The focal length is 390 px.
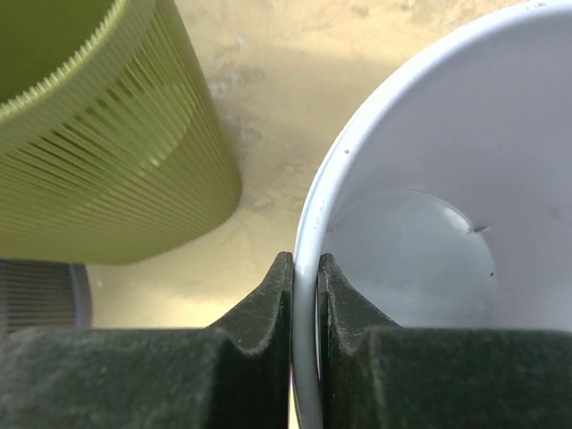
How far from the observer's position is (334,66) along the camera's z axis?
47.4 cm

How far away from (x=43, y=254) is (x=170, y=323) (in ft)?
0.537

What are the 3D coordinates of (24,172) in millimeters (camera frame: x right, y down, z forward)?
(-121, -19, 186)

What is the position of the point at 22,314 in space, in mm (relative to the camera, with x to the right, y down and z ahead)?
(-230, 87, 348)

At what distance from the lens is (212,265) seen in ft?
1.414

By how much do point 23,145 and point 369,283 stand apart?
17.7 centimetres

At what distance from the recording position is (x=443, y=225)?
0.727 feet

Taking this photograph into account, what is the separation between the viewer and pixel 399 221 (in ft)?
0.711

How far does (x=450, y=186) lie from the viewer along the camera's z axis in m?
0.212

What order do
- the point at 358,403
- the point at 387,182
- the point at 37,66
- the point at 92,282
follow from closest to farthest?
the point at 358,403 → the point at 387,182 → the point at 37,66 → the point at 92,282

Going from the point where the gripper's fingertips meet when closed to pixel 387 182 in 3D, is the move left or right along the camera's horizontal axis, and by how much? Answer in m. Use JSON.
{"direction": "right", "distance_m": 0.046}

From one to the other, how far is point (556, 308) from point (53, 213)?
293 mm

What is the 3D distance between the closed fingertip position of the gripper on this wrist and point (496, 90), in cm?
10.8

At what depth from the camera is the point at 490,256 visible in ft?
0.734

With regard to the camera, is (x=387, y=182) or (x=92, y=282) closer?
(x=387, y=182)

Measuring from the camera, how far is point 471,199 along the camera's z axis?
0.215 metres

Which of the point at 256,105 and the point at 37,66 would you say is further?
the point at 256,105

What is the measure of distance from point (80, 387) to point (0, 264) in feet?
1.243

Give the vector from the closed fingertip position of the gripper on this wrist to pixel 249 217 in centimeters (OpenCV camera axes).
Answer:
(-4.8, -1.4, 29.0)

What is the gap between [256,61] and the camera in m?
0.488

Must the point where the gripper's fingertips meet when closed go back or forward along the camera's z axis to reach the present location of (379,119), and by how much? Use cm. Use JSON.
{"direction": "back", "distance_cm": 2.8}

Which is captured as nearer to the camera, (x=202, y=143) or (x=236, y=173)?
(x=202, y=143)

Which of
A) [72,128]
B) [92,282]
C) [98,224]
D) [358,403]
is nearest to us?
[358,403]

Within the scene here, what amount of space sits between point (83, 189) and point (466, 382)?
232 millimetres

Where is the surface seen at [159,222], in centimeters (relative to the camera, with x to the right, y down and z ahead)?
(-10.7, 0.7, 33.6)

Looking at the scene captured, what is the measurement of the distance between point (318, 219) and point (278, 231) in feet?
1.013

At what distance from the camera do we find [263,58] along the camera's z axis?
1.601 ft
